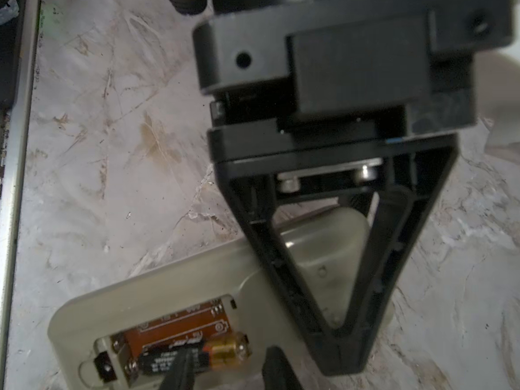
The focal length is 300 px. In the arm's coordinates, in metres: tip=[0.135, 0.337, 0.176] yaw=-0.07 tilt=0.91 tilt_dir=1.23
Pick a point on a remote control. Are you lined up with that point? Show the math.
Remote control: at (180, 294)
Where the gripper would land if lowered vertically: (213, 359)
Gap right in the picture ≈ -0.013 m
Gap up in the picture ≈ 0.020 m
Picture right, in the arm's axes = (cos(yaw), sin(yaw)) = (cos(-0.07), sin(-0.07)) = (0.998, -0.070)
Picture up, in the arm's axes = (-sin(yaw), cos(yaw)) = (0.070, 0.998)
Move = gap right × picture right + gap up × picture up = -0.013 × (0.998, -0.070) + 0.020 × (0.070, 0.998) = (-0.012, 0.021) m
Target = tip + move = (0.135, 0.337) + (-0.012, 0.021) = (0.123, 0.358) m
Length of the move = √((-0.012)² + 0.021²) = 0.024 m
Lined up (within 0.02 m)? 0.024 ≥ 0.02, so no
